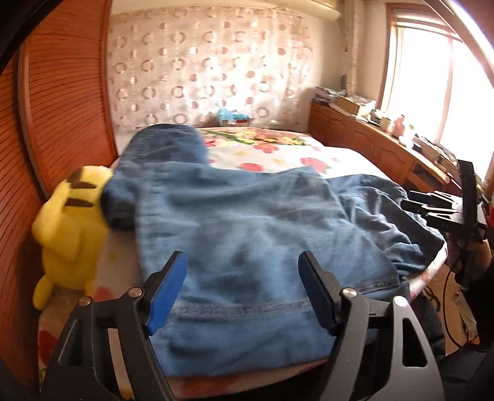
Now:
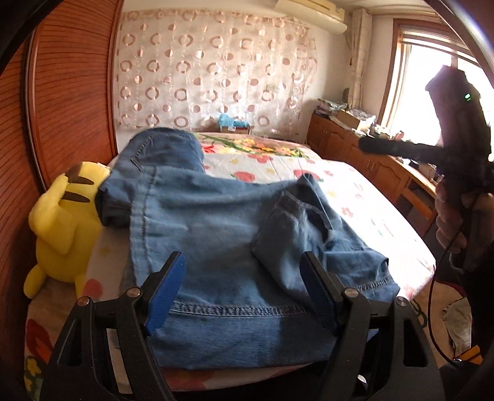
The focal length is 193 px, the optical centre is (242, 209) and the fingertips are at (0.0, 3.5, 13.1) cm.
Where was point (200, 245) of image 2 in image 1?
[213, 242]
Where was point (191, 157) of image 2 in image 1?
[195, 151]
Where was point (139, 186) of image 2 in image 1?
[144, 185]
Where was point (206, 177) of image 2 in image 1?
[214, 170]
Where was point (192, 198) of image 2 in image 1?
[201, 193]
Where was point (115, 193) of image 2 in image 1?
[119, 195]
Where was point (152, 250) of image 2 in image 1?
[161, 251]
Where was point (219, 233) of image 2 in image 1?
[233, 228]
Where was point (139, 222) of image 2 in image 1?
[146, 222]
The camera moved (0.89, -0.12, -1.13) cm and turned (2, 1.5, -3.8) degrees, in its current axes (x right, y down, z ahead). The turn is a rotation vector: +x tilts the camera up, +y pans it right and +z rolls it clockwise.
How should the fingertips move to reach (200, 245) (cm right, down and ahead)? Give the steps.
Match in image 1: (213, 242)
Lens distortion: small
Without the rotation = (213, 242) rotated by (-2, -1.5, 3.8) degrees = (205, 247)
Disparity in x = 205 - 200 = 5 px, too small to triangulate
Depth by eye ≈ 20.8 cm
Right of the camera ≈ -4.7 cm
Down from the camera ≈ 4.1 cm
From the fingertips = (right, down, depth) - fingertips = (-4.7, 4.1, 20.8) - (0.0, 3.5, 13.1) = (-4.7, 0.6, 7.7) cm
Between the fingers? no
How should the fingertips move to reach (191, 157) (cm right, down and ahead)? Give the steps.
Match in image 1: (195, 151)
Lens distortion: small
Without the rotation = (195, 151) rotated by (-2, -1.5, 3.8) degrees = (194, 155)
Disparity in x = 194 - 191 = 3 px, too small to triangulate
Depth by eye ≈ 33.4 cm
Right of the camera ≈ -9.4 cm
Down from the camera ≈ -9.4 cm
From the fingertips = (right, down, depth) - fingertips = (-9.4, -9.4, 33.4) - (0.0, 3.5, 13.1) = (-9.4, -12.9, 20.3) cm
Between the fingers? no
